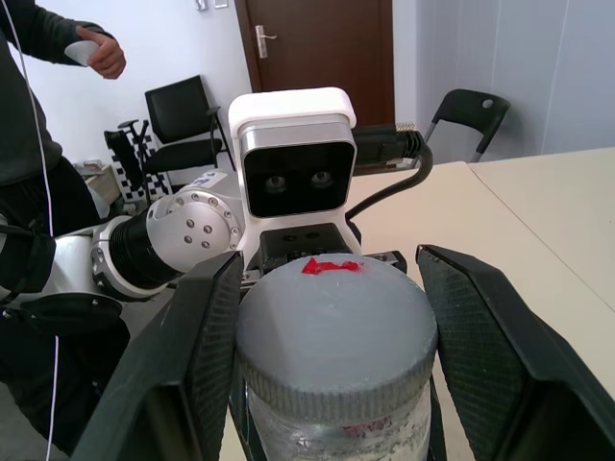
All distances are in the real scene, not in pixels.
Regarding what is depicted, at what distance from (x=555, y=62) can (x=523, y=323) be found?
110.0cm

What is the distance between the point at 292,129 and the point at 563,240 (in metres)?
0.43

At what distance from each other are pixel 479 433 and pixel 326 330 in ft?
0.11

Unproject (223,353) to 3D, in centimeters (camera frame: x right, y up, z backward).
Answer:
(-1.6, -2.5, -7.8)

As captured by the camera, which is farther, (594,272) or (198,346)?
(594,272)

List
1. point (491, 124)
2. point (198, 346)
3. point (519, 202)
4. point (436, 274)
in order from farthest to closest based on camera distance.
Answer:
point (491, 124) → point (519, 202) → point (436, 274) → point (198, 346)

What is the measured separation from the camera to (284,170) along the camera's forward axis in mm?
144

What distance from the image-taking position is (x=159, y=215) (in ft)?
0.81

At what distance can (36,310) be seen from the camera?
26.0 centimetres

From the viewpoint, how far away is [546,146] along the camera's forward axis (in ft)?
3.20

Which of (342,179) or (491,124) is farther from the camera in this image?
(491,124)

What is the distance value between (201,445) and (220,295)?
28 mm

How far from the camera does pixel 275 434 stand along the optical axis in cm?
8.2

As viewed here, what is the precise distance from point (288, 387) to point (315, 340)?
12 millimetres

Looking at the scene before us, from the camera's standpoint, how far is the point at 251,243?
0.17 metres

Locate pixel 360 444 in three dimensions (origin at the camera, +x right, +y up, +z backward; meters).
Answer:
(0.012, -0.044, -0.077)

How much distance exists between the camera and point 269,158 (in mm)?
137

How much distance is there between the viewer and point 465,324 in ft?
0.24

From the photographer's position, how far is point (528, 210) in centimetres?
50.4

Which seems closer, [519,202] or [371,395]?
[371,395]

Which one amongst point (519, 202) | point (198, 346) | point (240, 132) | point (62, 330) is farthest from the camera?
point (519, 202)

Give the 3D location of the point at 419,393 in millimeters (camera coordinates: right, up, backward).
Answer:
(25, -34, -79)

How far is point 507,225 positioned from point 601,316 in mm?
168
